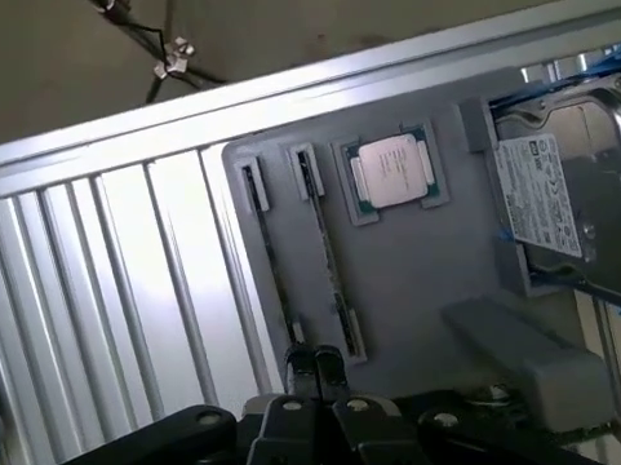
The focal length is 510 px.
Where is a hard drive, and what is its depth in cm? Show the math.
Pixel: (575, 168)
Opposite edges: (572, 87), (610, 300)
Size in pixels = √((610 − 572)² + (300 − 87)²) = 216 px
Physical size ≈ 9.9 cm
Distance = focal length × physical size / size in pixels = 510 × 9.9 / 216 = 23.4 cm
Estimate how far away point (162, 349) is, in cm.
35.6
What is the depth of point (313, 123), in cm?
33.9
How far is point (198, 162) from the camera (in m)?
0.349
